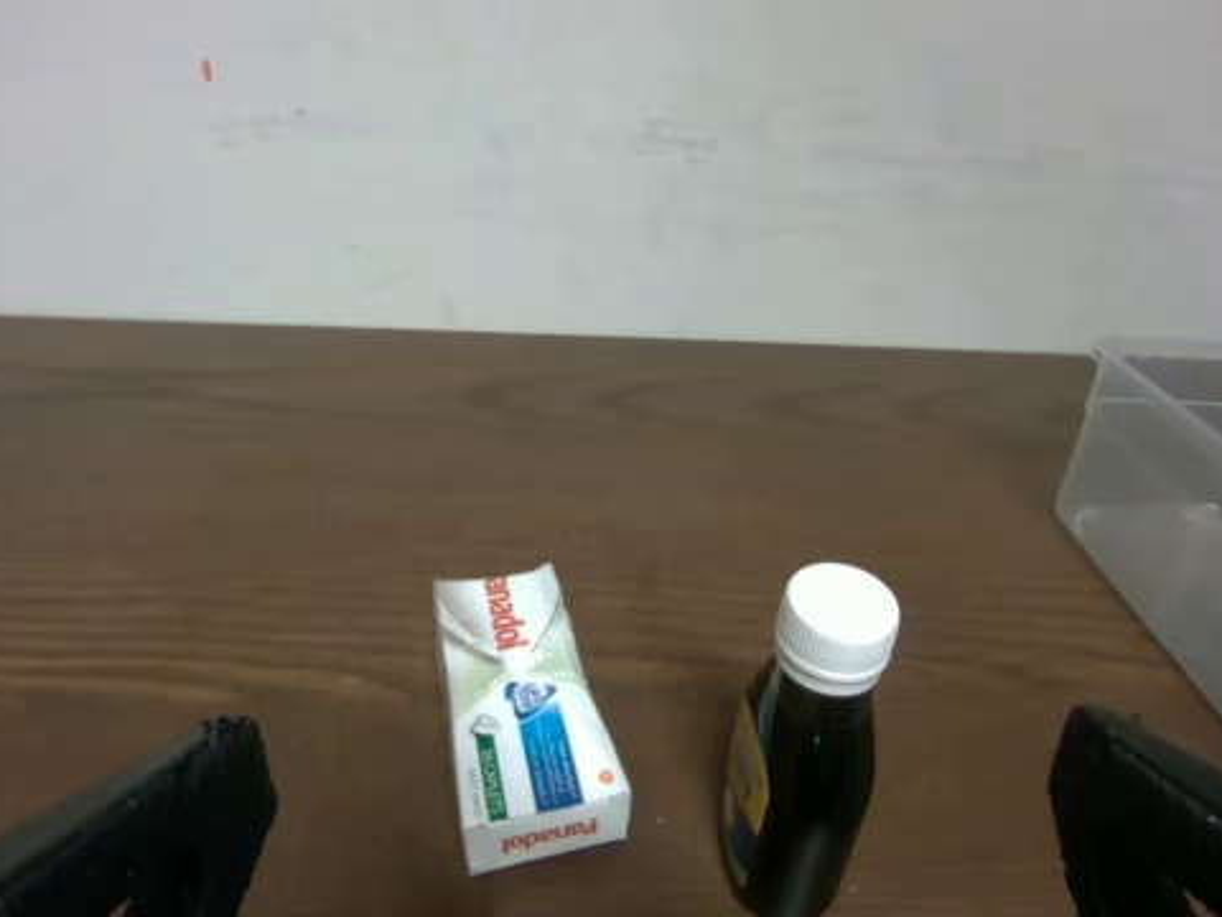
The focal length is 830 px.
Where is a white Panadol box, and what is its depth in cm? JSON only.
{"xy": [543, 790], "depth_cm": 24.8}
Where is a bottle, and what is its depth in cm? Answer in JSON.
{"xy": [798, 785], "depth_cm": 22.0}
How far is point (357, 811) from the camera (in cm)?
27.2
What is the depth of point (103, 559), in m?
0.370
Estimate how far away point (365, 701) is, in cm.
31.2
